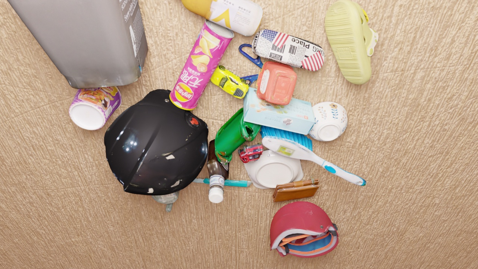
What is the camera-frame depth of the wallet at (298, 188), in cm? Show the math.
Opposite edges: (273, 194), (319, 186)
Physical size across the line of sight ≈ 14.2 cm
Size in the image = √((319 - 273)² + (194 - 186)²) = 47 px
Focal length ≈ 340 px
Distance from the camera = focal length · physical size / size in the image = 340 · 14.2 / 47 = 102.7 cm
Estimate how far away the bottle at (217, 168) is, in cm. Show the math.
Opposite edges: (214, 139), (214, 203)
Physical size across the line of sight ≈ 16.8 cm
Size in the image = 203 - 139 = 64 px
Distance from the camera = focal length · physical size / size in the image = 340 · 16.8 / 64 = 89.2 cm
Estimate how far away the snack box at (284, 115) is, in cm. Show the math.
Opposite edges: (243, 103), (314, 119)
Physical size across the line of sight ≈ 18.1 cm
Size in the image = √((314 - 243)² + (119 - 103)²) = 73 px
Distance from the camera = focal length · physical size / size in the image = 340 · 18.1 / 73 = 84.3 cm
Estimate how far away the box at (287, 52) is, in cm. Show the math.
Opposite edges: (252, 40), (323, 62)
Physical size across the line of sight ≈ 16.2 cm
Size in the image = √((323 - 252)² + (62 - 40)²) = 74 px
Distance from the camera = focal length · physical size / size in the image = 340 · 16.2 / 74 = 74.4 cm
